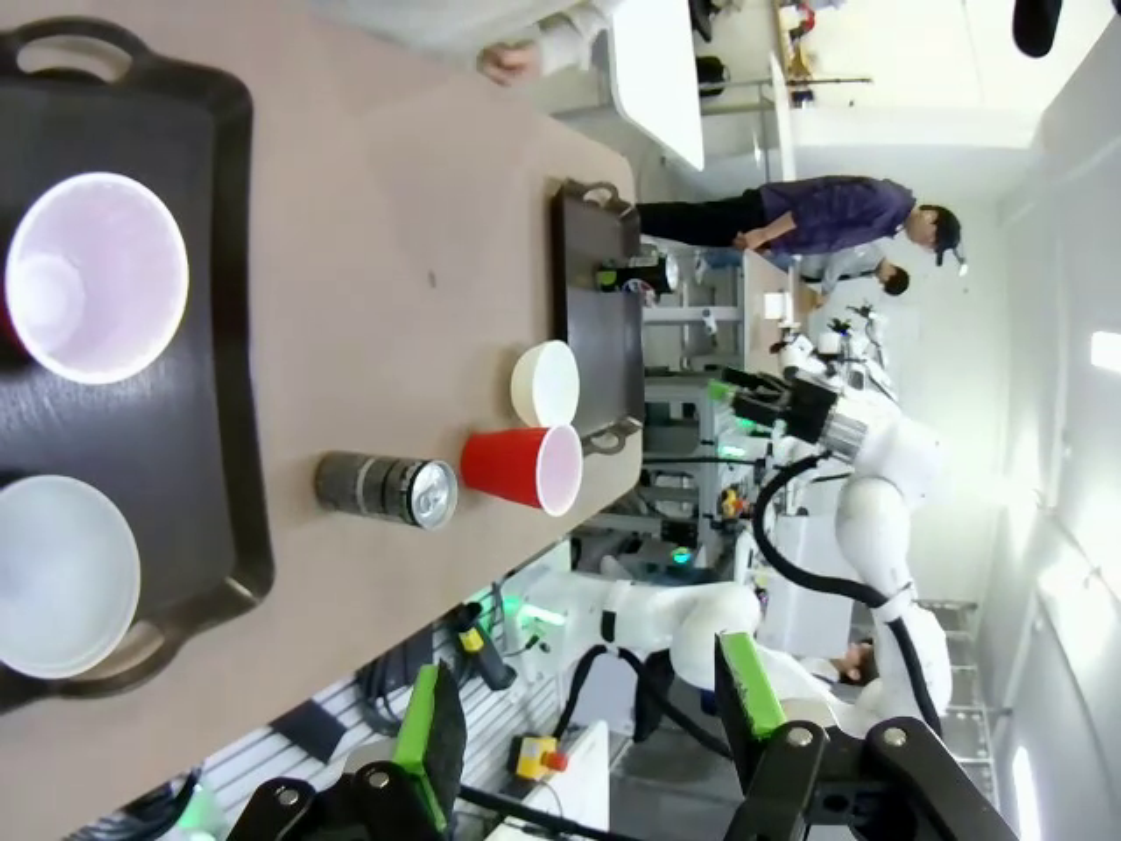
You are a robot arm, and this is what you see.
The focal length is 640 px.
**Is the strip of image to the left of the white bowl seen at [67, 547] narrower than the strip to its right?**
yes

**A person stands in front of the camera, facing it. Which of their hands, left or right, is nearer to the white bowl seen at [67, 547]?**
right

